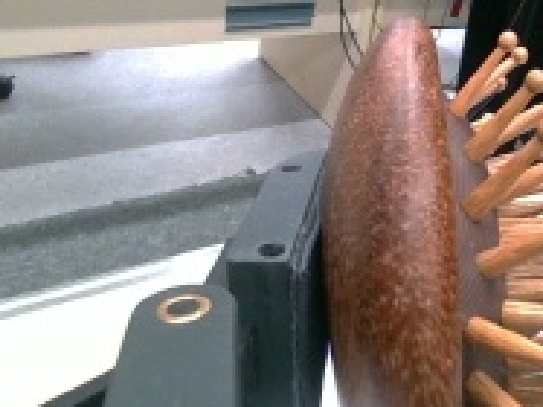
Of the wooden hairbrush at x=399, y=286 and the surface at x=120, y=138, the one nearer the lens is the wooden hairbrush at x=399, y=286.
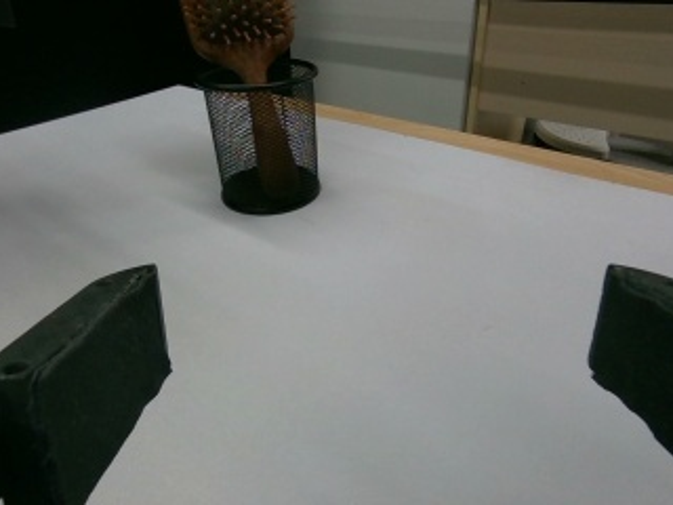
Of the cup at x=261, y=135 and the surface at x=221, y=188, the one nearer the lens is the cup at x=261, y=135.
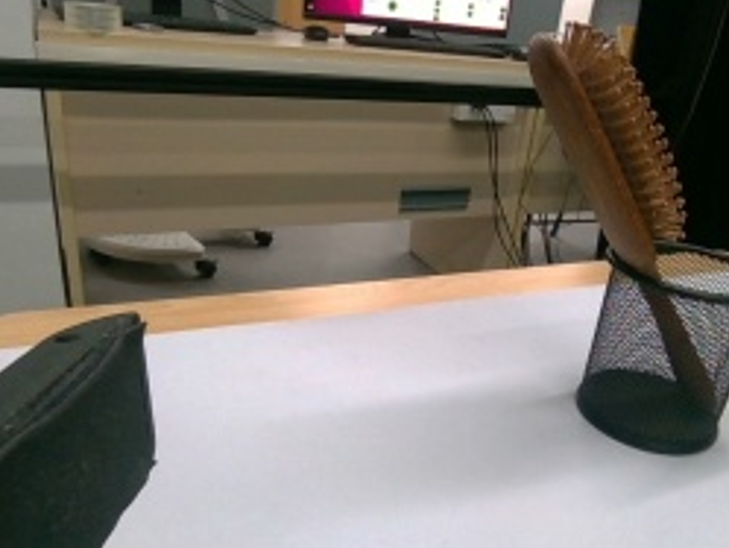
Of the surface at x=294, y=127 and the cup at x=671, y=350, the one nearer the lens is the cup at x=671, y=350.
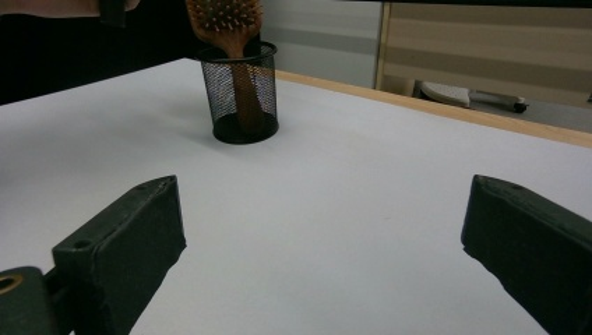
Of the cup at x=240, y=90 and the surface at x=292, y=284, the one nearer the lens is the surface at x=292, y=284.
